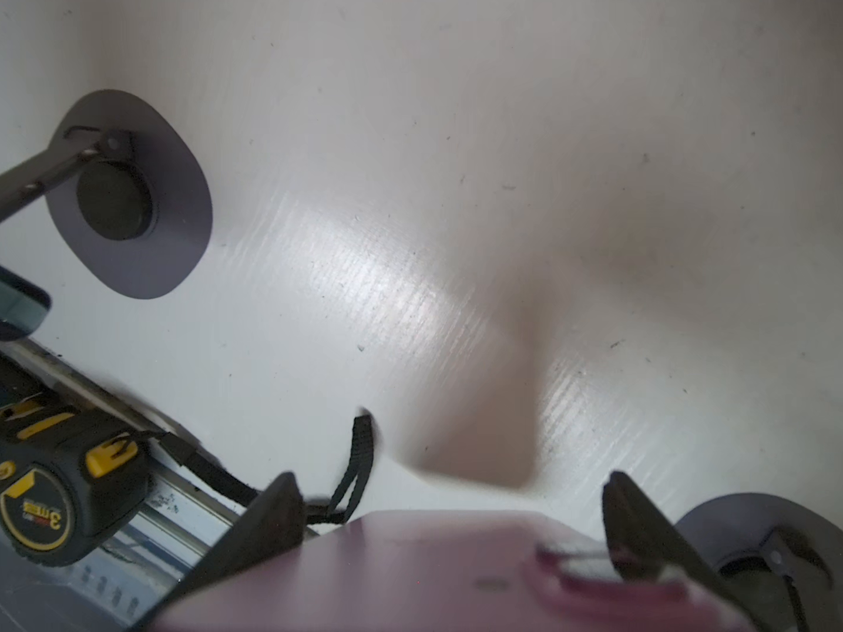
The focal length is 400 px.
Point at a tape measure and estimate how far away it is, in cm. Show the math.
Location: (69, 469)
Edges: (47, 394), (89, 551)
Apparent span = √((89 − 47)² + (551 − 394)²) = 163 px
True span ≈ 7.6 cm
Distance = focal length × true span ÷ apparent span = 400 × 7.6 ÷ 163 = 18.7 cm
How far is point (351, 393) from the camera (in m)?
0.179
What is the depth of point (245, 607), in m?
0.076
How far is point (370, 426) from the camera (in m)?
0.178
